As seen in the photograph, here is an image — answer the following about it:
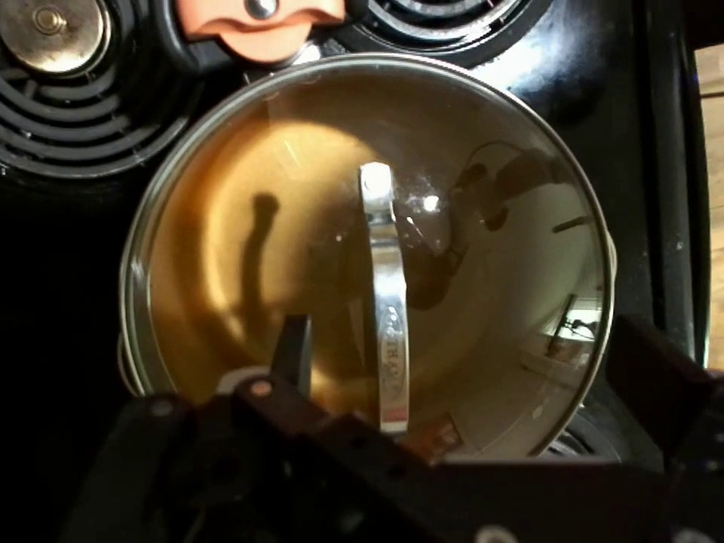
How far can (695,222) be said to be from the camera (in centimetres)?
42.8

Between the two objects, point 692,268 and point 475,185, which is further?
point 692,268

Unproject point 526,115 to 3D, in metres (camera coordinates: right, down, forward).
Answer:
(0.068, -0.065, 0.232)

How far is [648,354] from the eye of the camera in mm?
139

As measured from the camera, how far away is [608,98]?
0.373m

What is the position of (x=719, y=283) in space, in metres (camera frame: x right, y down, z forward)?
(0.925, 0.032, 1.449)

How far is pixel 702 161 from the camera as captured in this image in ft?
1.476

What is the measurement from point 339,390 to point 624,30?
30.1 cm

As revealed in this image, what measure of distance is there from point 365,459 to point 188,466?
41mm

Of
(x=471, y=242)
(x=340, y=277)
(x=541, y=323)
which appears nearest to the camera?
(x=541, y=323)

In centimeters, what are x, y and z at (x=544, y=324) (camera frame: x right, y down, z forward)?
(9.9, 2.9, 30.1)

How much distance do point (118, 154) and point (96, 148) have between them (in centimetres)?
1.3

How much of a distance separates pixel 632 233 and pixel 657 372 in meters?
0.292

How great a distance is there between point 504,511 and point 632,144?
0.365 meters

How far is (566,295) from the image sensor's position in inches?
11.24

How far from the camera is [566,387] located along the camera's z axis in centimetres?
28.2

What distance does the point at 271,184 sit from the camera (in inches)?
13.95

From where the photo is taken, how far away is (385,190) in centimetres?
22.2

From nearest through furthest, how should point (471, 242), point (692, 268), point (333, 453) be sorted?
point (333, 453) → point (471, 242) → point (692, 268)

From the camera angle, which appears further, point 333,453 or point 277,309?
point 277,309

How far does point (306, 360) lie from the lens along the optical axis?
140mm

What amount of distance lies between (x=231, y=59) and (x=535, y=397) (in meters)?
0.223

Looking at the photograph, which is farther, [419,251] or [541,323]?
[419,251]
